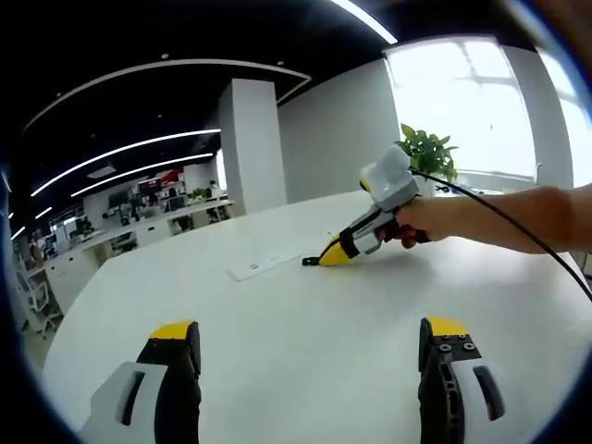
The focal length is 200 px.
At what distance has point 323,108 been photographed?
8.535 feet

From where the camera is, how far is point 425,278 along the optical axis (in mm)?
231

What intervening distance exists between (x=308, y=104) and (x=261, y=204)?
187.1cm

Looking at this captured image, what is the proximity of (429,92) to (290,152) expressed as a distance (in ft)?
8.53

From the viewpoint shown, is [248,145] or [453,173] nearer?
[453,173]

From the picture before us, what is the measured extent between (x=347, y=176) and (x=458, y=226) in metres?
2.66

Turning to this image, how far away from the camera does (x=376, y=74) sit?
1.80 metres

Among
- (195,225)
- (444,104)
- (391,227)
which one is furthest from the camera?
(195,225)

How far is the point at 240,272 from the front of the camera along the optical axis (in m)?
0.33

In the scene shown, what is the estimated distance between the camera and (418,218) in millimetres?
234

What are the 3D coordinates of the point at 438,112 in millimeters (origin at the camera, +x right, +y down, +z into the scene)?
(1544, -1385, 1541)

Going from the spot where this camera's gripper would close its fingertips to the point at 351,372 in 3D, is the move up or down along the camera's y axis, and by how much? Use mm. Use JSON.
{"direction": "down", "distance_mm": 63}

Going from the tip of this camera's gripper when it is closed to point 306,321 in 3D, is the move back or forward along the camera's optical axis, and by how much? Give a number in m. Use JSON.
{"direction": "forward", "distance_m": 0.073}

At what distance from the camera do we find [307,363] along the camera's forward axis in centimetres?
14.2

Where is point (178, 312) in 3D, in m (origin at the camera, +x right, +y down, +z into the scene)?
(-0.179, 0.113, 0.219)

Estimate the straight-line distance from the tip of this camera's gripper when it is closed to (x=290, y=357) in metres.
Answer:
0.07

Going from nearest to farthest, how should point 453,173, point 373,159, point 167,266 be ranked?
point 167,266 → point 453,173 → point 373,159

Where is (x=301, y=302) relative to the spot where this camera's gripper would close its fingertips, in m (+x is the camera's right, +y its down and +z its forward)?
(-0.002, 0.036, 0.108)

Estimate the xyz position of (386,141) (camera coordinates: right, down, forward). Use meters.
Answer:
(1.009, -1.137, 2.101)

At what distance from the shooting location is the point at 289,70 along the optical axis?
2141mm

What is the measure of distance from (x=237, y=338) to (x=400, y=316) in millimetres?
175

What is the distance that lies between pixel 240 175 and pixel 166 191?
253.1 centimetres

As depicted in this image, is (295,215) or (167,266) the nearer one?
(167,266)

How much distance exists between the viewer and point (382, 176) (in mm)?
238

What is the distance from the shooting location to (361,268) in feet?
0.96

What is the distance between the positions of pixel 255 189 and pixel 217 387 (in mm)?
2633

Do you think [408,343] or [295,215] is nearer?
[408,343]
